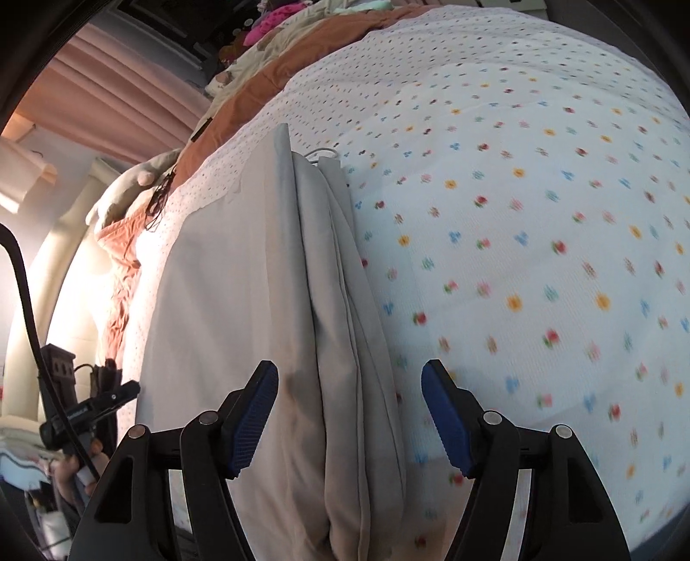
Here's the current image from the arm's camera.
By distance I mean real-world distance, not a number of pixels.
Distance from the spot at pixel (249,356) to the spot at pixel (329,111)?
348 millimetres
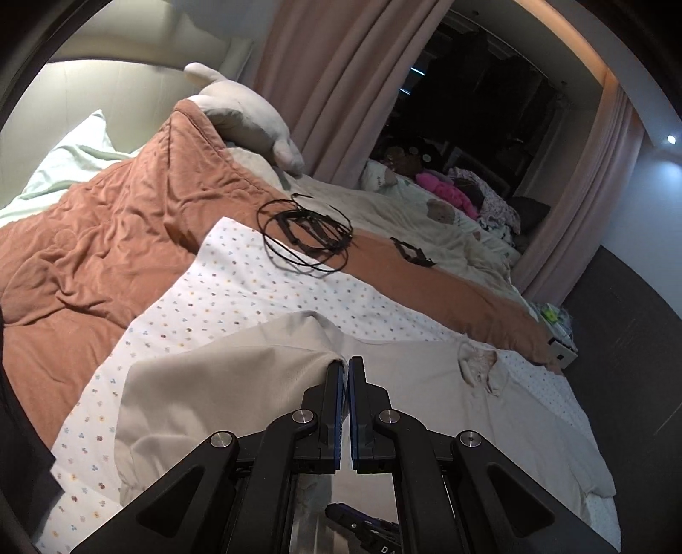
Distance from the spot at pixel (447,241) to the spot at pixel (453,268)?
251 millimetres
